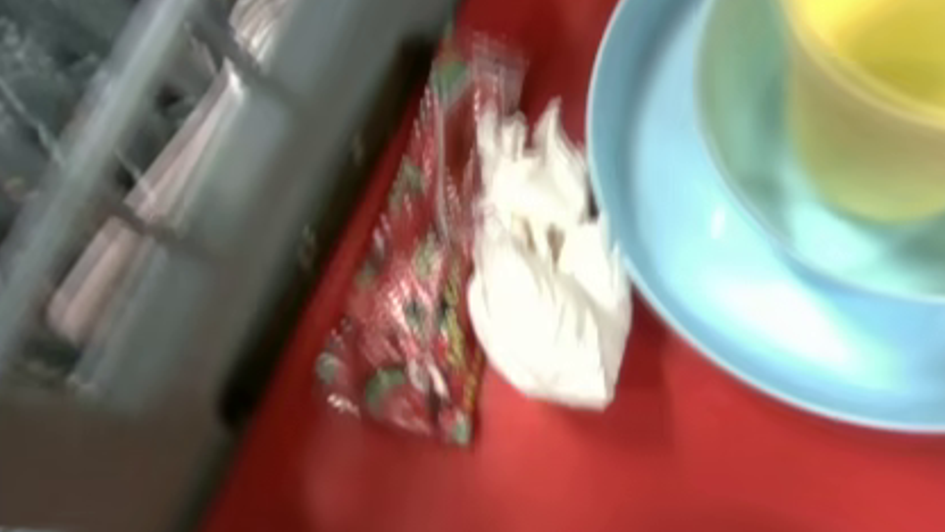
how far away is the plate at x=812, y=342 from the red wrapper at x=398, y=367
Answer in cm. about 12.7cm
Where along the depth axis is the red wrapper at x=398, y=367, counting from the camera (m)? about 0.236m
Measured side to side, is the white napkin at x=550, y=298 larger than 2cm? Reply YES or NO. YES
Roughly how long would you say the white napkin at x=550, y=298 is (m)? about 0.088m
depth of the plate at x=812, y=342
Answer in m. about 0.214m
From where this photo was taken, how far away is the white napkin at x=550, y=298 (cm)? about 20.1cm
